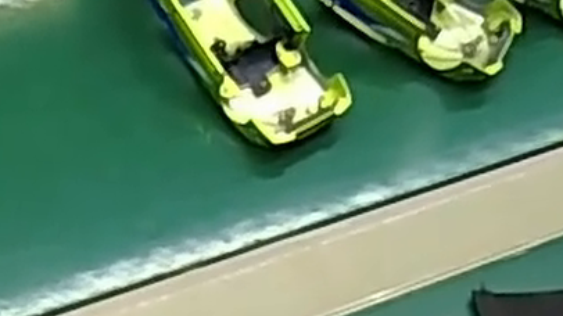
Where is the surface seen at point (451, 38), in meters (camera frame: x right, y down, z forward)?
(0.086, -0.061, 0.550)

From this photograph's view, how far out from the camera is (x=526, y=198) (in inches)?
19.07

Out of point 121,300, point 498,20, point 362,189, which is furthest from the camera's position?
point 498,20

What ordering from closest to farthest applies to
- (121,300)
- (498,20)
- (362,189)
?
(121,300)
(362,189)
(498,20)

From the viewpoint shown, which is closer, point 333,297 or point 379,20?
point 333,297

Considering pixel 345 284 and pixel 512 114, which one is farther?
pixel 512 114

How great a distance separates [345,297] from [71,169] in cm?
13.6

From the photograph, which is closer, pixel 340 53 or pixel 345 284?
pixel 345 284

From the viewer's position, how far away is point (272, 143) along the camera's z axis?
488 millimetres

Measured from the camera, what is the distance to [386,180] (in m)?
0.501

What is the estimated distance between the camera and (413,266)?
1.490ft

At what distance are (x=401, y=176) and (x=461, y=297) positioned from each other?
7.7cm

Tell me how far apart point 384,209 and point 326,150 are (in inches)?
1.76

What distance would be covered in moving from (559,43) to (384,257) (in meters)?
0.177

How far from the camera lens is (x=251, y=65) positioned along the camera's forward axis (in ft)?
1.689

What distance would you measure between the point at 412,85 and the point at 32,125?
186mm

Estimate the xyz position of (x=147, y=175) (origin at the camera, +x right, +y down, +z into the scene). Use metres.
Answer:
(-0.061, 0.008, 0.483)

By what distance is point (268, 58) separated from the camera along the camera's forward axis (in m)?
0.516

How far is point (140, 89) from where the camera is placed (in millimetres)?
513

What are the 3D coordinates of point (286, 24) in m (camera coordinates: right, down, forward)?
(0.002, -0.064, 0.513)

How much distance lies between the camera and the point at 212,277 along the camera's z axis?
1.462 ft

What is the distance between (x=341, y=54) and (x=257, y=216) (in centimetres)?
10.6

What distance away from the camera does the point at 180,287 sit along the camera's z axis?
1.449ft
